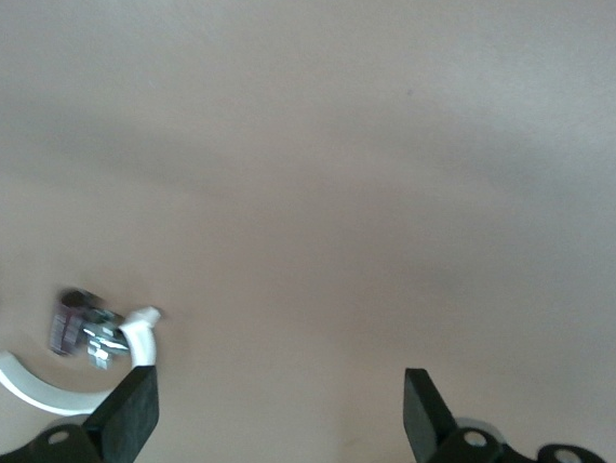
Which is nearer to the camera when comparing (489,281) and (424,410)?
(424,410)

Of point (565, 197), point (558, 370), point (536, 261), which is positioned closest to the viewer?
point (565, 197)

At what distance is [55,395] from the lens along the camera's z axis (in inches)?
17.44

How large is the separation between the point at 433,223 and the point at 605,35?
0.190 metres

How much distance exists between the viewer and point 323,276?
39.6 cm

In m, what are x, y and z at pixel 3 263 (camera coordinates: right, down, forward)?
(-0.289, 0.030, 0.394)

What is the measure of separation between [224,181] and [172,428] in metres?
0.301

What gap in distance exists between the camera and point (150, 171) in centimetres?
35.8

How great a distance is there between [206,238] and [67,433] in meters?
0.283

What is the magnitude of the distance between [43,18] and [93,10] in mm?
39

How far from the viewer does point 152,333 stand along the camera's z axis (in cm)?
42.2

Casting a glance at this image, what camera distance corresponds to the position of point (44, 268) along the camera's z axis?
395 millimetres

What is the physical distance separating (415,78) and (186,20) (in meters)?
0.181

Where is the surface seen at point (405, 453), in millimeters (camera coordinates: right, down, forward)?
(114, 258, 484)

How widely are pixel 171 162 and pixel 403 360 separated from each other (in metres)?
0.298

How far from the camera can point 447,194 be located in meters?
0.363

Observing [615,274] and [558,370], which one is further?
[558,370]

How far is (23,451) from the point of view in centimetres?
10.5

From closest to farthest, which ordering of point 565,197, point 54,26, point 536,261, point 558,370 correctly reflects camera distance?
point 54,26 < point 565,197 < point 536,261 < point 558,370

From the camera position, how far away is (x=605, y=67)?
0.323 metres

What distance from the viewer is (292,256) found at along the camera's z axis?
0.388 meters

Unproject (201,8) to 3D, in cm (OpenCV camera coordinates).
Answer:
(-7.9, -16.6, 31.0)

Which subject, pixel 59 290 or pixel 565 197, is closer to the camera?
pixel 565 197
